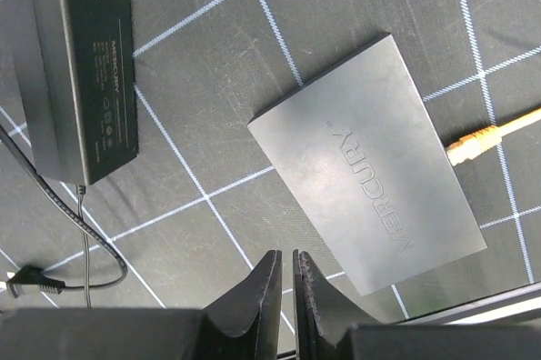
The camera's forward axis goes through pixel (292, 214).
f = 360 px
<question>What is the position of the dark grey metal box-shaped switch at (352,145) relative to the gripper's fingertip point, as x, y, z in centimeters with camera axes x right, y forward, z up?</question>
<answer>(4.0, 7.4, 6.2)</answer>
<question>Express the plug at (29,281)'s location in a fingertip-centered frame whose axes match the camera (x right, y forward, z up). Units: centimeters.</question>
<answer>(-23.6, 17.0, -4.2)</answer>
